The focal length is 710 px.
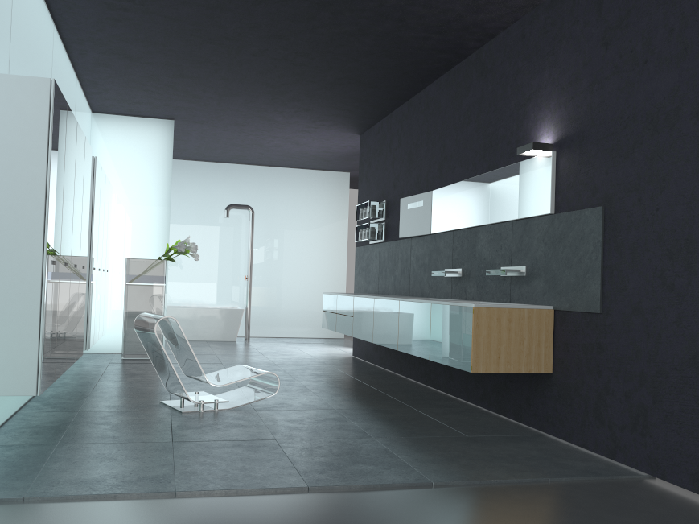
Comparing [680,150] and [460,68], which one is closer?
[680,150]

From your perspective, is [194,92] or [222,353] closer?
[194,92]

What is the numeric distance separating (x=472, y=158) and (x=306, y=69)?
238 cm

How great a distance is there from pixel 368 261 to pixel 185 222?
551cm

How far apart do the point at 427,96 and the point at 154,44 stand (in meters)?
3.42

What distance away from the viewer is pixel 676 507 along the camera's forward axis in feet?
13.5

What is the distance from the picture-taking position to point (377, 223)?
1066 centimetres

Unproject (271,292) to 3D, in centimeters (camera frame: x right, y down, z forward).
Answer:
(-172, 67, 1570)

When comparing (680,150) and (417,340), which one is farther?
(417,340)

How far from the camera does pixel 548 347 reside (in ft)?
19.5

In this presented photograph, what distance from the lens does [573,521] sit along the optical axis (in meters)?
3.81

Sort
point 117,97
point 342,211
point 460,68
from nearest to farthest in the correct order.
point 460,68 < point 117,97 < point 342,211

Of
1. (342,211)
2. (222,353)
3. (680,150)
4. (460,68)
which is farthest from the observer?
(342,211)

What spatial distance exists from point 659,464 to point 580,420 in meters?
0.93

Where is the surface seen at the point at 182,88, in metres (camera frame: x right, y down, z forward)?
(-2.25, -2.35, 9.65)

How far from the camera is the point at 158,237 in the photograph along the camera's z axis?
1141cm

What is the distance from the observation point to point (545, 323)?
595 centimetres

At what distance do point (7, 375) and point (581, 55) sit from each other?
16.2ft

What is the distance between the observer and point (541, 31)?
6.40 meters

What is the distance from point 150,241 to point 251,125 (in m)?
2.51

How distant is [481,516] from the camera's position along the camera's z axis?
3.83m

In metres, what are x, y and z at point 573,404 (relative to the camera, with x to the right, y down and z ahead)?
(1.77, 1.13, 5.66)

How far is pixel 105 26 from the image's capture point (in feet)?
24.2
